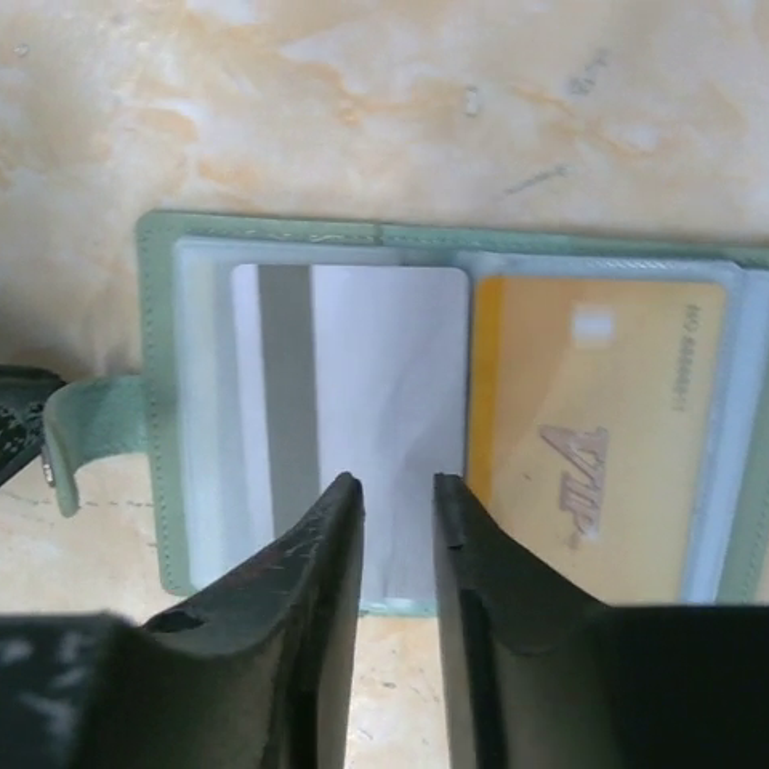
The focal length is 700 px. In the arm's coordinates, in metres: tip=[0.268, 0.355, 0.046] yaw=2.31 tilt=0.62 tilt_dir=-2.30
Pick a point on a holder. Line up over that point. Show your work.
Holder: at (159, 399)
Spot straight below the gripper: (409, 445)
Error right in the image ≈ -0.066 m
Error up in the image ≈ 0.010 m
Image right, in the arm's axes = (cos(yaw), sin(yaw)) = (cos(2.31), sin(2.31)) = (-0.674, 0.739)
Image up, in the arm's axes = (-sin(yaw), cos(yaw)) = (-0.739, -0.674)
Move = error right × image right + error up × image up = -0.066 × (-0.674, 0.739) + 0.010 × (-0.739, -0.674) = (0.037, -0.056) m
Goal = tip + move = (0.268, 0.355) + (0.037, -0.056) = (0.305, 0.299) m
Length of the move = √(0.037² + (-0.056)²) = 0.067 m
Lined up to begin with (within 0.02 m)? 0.067 ≥ 0.02, so no
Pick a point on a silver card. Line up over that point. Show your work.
Silver card: at (380, 385)
Spot straight below the gripper: (409, 445)
Error right in the image ≈ -0.008 m
Error up in the image ≈ 0.015 m
Image right, in the arm's axes = (cos(yaw), sin(yaw)) = (cos(2.31), sin(2.31)) = (-0.674, 0.739)
Image up, in the arm's axes = (-sin(yaw), cos(yaw)) = (-0.739, -0.674)
Move = error right × image right + error up × image up = -0.008 × (-0.674, 0.739) + 0.015 × (-0.739, -0.674) = (-0.006, -0.016) m
Goal = tip + move = (0.268, 0.355) + (-0.006, -0.016) = (0.262, 0.339) m
Length of the move = √((-0.006)² + (-0.016)²) = 0.017 m
Lined up to begin with (within 0.02 m)? 0.017 < 0.02, so yes
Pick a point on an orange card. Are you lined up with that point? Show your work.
Orange card: at (588, 434)
Spot straight below the gripper: (409, 445)
Error right in the image ≈ 0.044 m
Error up in the image ≈ 0.003 m
Image right, in the arm's axes = (cos(yaw), sin(yaw)) = (cos(2.31), sin(2.31)) = (-0.674, 0.739)
Image up, in the arm's axes = (-sin(yaw), cos(yaw)) = (-0.739, -0.674)
Move = error right × image right + error up × image up = 0.044 × (-0.674, 0.739) + 0.003 × (-0.739, -0.674) = (-0.032, 0.030) m
Goal = tip + move = (0.268, 0.355) + (-0.032, 0.030) = (0.236, 0.385) m
Length of the move = √((-0.032)² + 0.030²) = 0.044 m
Lined up (within 0.02 m)? 0.044 ≥ 0.02, so no
